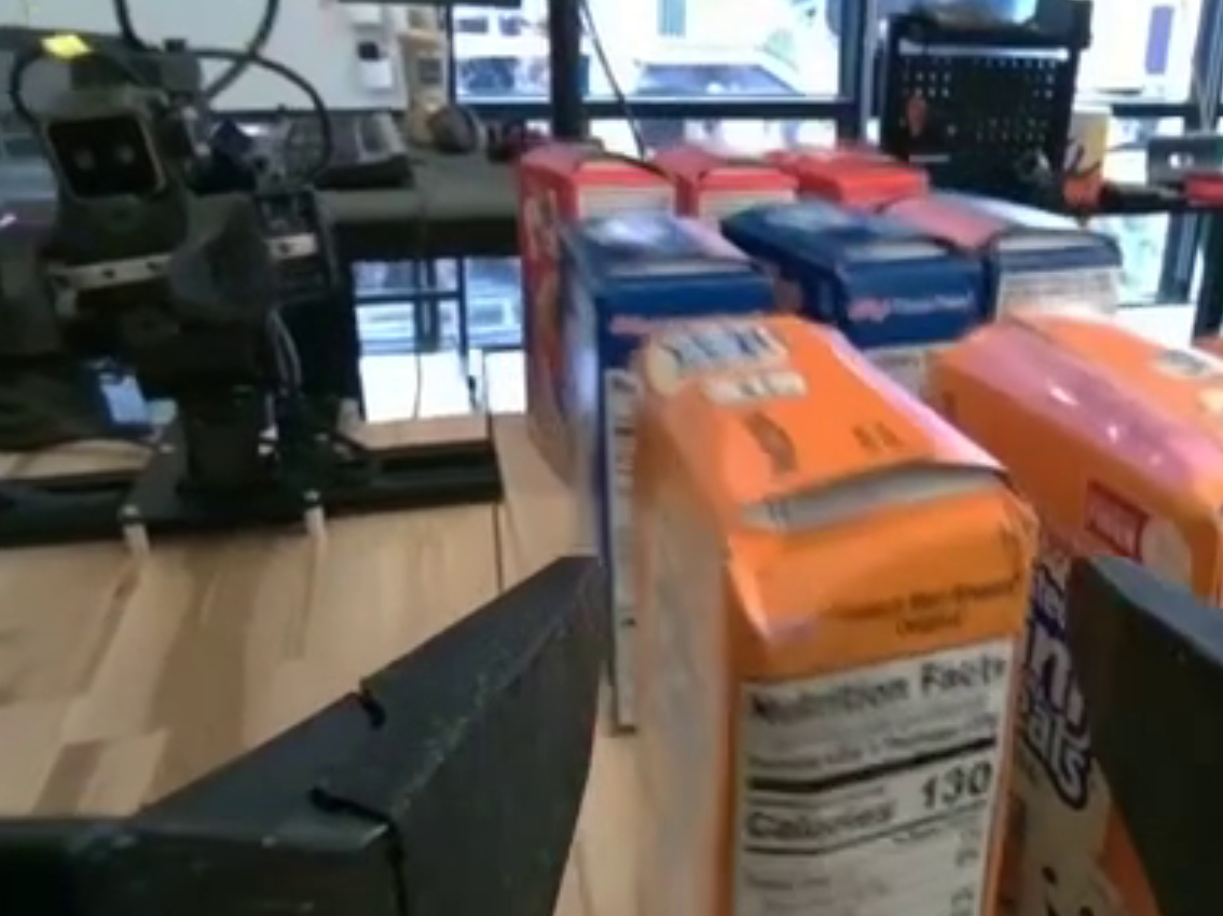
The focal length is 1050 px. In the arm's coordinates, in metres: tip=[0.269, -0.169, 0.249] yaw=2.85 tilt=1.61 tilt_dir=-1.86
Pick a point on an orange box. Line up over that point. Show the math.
Orange box: at (839, 538)
Where the gripper would land: (845, 603)
Error right in the image ≈ -0.001 m
Error up in the image ≈ 0.004 m
Image right, in the arm's axes = (cos(yaw), sin(yaw)) = (cos(2.85), sin(2.85)) = (-0.958, 0.287)
Image up, in the arm's axes = (-sin(yaw), cos(yaw)) = (-0.287, -0.958)
Move = error right × image right + error up × image up = -0.001 × (-0.958, 0.287) + 0.004 × (-0.287, -0.958) = (0.000, -0.004) m
Target = tip + move = (0.269, -0.169) + (0.000, -0.004) = (0.269, -0.173) m
Distance to move = √(0.000² + (-0.004)²) = 0.004 m
Lined up before moving (within 0.02 m)? 0.004 < 0.02, so yes
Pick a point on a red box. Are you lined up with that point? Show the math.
Red box: at (723, 182)
Where the gripper would land: (845, 603)
Error right in the image ≈ -0.020 m
Error up in the image ≈ 0.295 m
Image right, in the arm's axes = (cos(yaw), sin(yaw)) = (cos(2.85), sin(2.85)) = (-0.958, 0.287)
Image up, in the arm's axes = (-sin(yaw), cos(yaw)) = (-0.287, -0.958)
Move = error right × image right + error up × image up = -0.020 × (-0.958, 0.287) + 0.295 × (-0.287, -0.958) = (-0.066, -0.288) m
Target = tip + move = (0.269, -0.169) + (-0.066, -0.288) = (0.203, -0.457) m
Distance to move = √((-0.066)² + (-0.288)²) = 0.295 m
Lined up (within 0.02 m)? 0.295 ≥ 0.02, so no
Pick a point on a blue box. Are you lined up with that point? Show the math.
Blue box: at (651, 270)
Where the gripper would land: (845, 603)
Error right in the image ≈ -0.033 m
Error up in the image ≈ 0.141 m
Image right, in the arm's axes = (cos(yaw), sin(yaw)) = (cos(2.85), sin(2.85)) = (-0.958, 0.287)
Image up, in the arm's axes = (-sin(yaw), cos(yaw)) = (-0.287, -0.958)
Move = error right × image right + error up × image up = -0.033 × (-0.958, 0.287) + 0.141 × (-0.287, -0.958) = (-0.009, -0.145) m
Target = tip + move = (0.269, -0.169) + (-0.009, -0.145) = (0.260, -0.314) m
Distance to move = √((-0.009)² + (-0.145)²) = 0.145 m
Lined up (within 0.02 m)? 0.145 ≥ 0.02, so no
